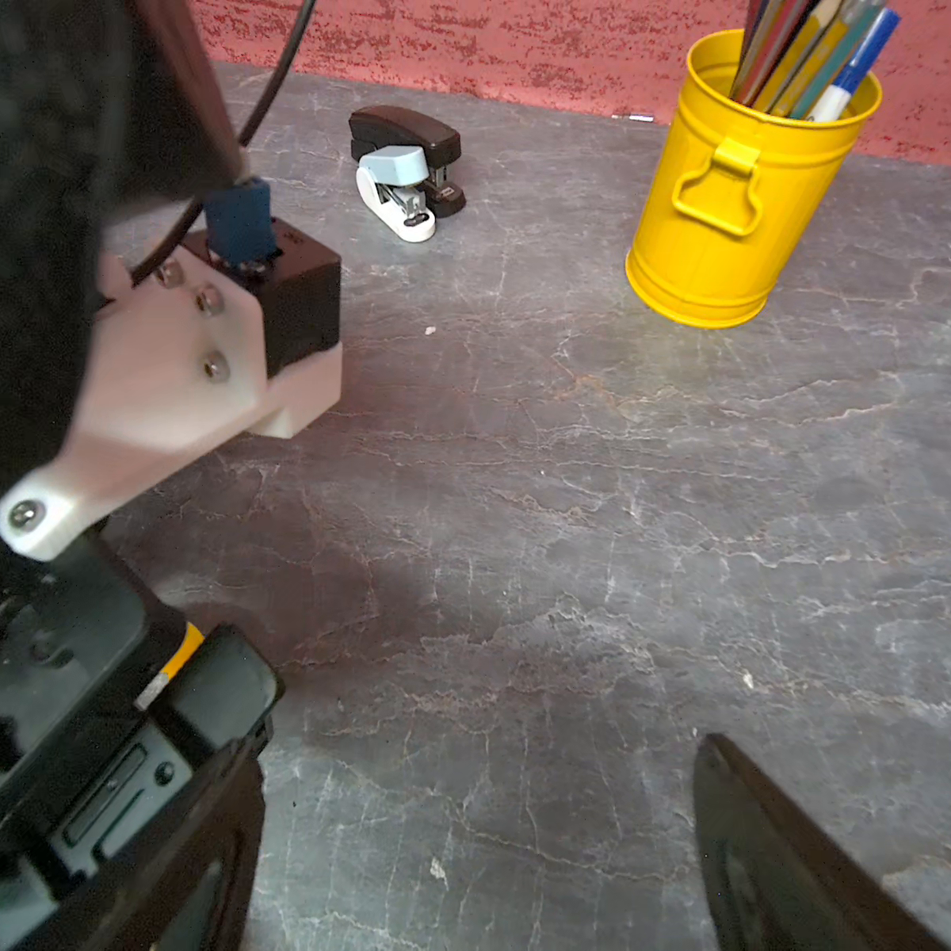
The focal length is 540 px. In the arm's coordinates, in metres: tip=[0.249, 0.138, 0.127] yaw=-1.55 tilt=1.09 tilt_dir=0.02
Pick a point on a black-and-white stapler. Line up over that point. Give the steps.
Black-and-white stapler: pixel (408, 147)
Going straight down, the gripper lands at: (471, 823)
Error right in the picture ≈ -0.043 m
Error up in the picture ≈ 0.342 m
Picture right, in the arm's axes = (cos(yaw), sin(yaw)) = (cos(-1.55), sin(-1.55)) = (0.021, -1.000)
Picture up, in the arm's axes = (-sin(yaw), cos(yaw)) = (1.000, 0.021)
Move = error right * picture right + error up * picture up = -0.043 * (0.021, -1.000) + 0.342 * (1.000, 0.021) = (0.341, 0.050) m
Target = tip + move = (0.249, 0.138) + (0.341, 0.050) = (0.590, 0.188) m
Length of the move = sqrt(0.341^2 + 0.050^2) = 0.345 m
Lined up before moving (within 0.02 m)? 0.345 >= 0.02, so no
